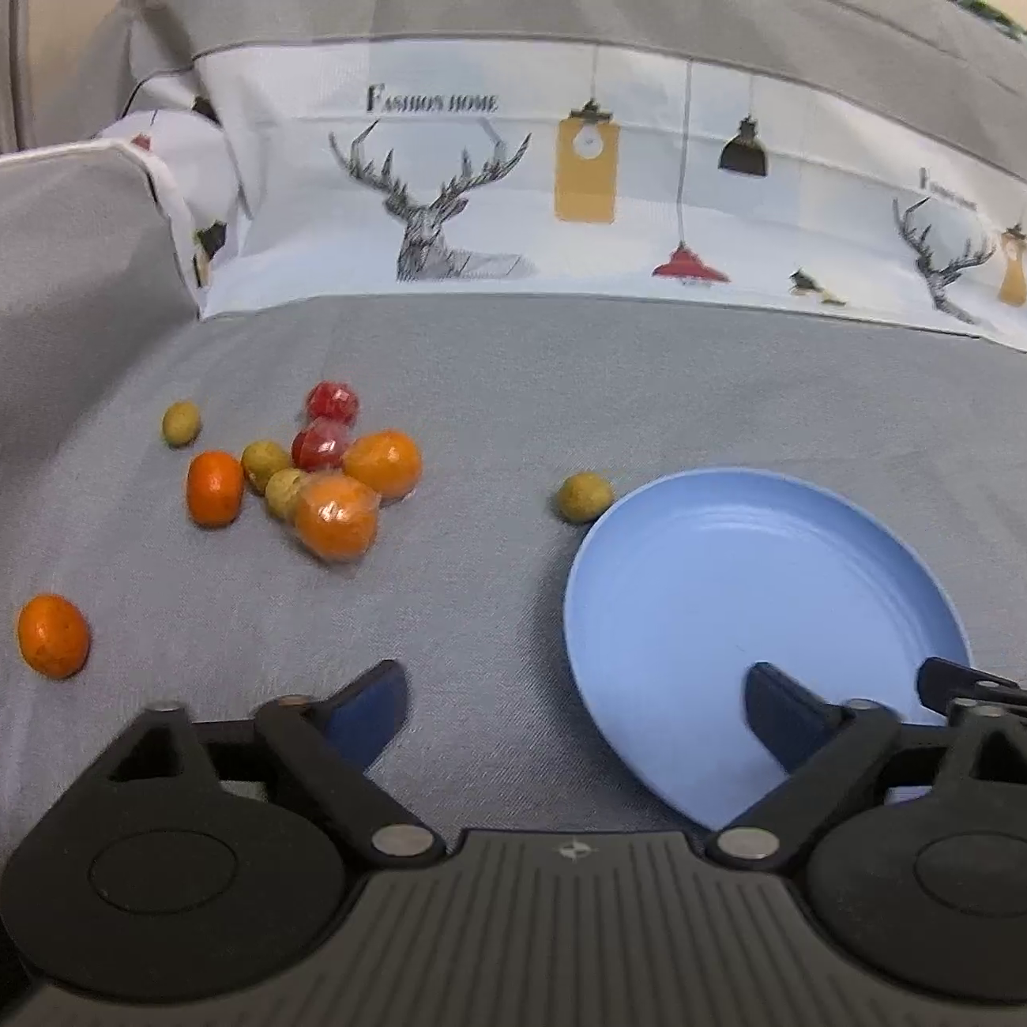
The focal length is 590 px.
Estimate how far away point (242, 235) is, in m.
0.438
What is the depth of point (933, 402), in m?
0.443
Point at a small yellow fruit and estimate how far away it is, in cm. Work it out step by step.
Location: (585, 494)
Opposite edges: (563, 517), (603, 477)
Size in the image = √((603 - 563)² + (517 - 477)²) = 57 px
Actual size ≈ 2.8 cm
Depth = focal length · actual size / size in the image = 590 · 2.8 / 57 = 29.0 cm
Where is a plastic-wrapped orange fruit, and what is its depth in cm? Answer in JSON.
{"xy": [335, 515], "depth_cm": 24.2}
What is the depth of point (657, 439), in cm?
35.7
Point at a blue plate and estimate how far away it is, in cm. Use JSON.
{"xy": [704, 575], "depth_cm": 28.0}
